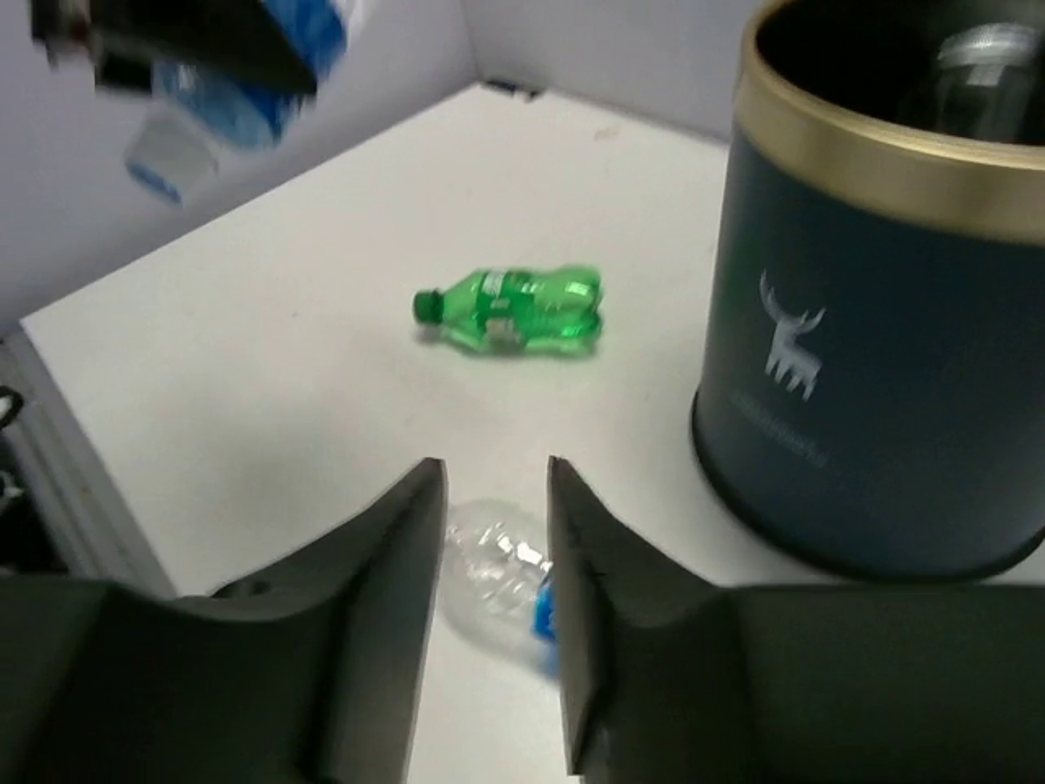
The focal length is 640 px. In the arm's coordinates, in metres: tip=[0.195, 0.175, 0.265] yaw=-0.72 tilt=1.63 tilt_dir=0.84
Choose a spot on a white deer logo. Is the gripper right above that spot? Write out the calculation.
White deer logo: pixel (789, 358)
Spot straight below the gripper: (583, 758)
Offset right in the picture ≈ 0.118 m
Offset up in the picture ≈ 0.134 m
Picture right, in the arm's axes = (cos(yaw), sin(yaw)) = (cos(-0.72), sin(-0.72)) = (0.752, -0.659)
Picture up, in the arm's axes = (-sin(yaw), cos(yaw)) = (0.659, 0.752)
Move = offset right × picture right + offset up × picture up = 0.118 × (0.752, -0.659) + 0.134 × (0.659, 0.752) = (0.177, 0.023) m
New position = tip + move = (0.195, 0.175) + (0.177, 0.023) = (0.372, 0.198) m
Length of the move = √(0.177² + 0.023²) = 0.178 m
Lined up (within 0.02 m)? 0.178 ≥ 0.02, so no
